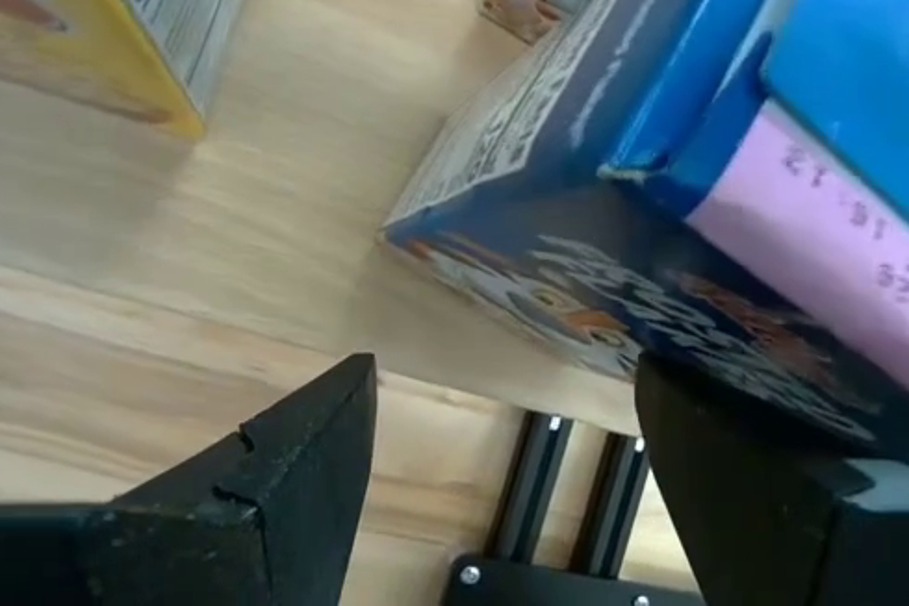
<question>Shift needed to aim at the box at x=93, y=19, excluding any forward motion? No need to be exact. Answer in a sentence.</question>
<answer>Translate 6 centimeters left and 6 centimeters up.</answer>
